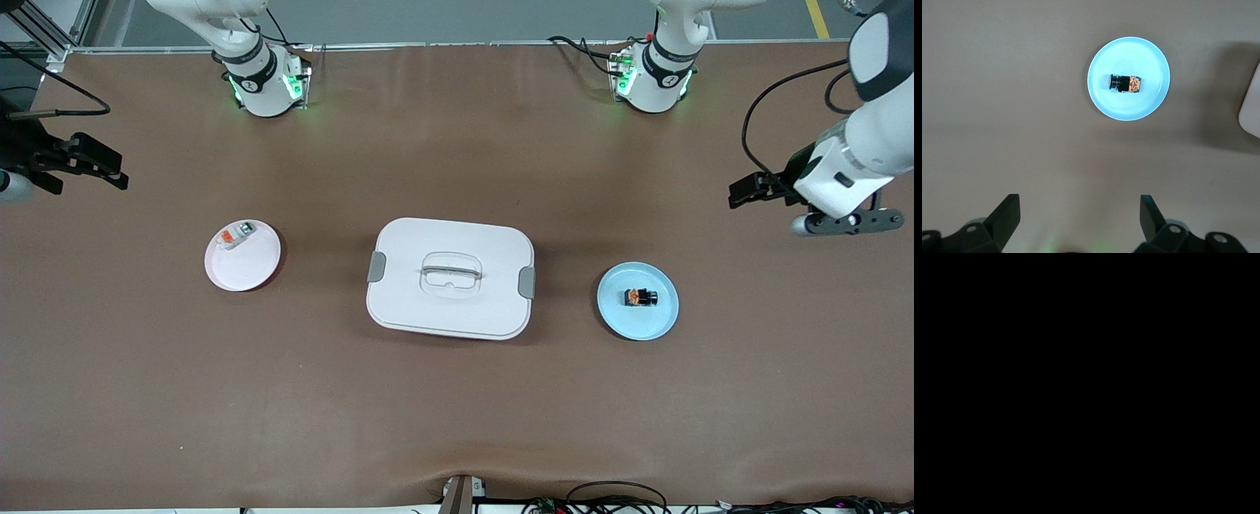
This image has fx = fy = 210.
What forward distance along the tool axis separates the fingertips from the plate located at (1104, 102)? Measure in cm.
34
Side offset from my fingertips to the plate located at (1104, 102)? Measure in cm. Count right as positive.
4
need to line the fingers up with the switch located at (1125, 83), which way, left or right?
right
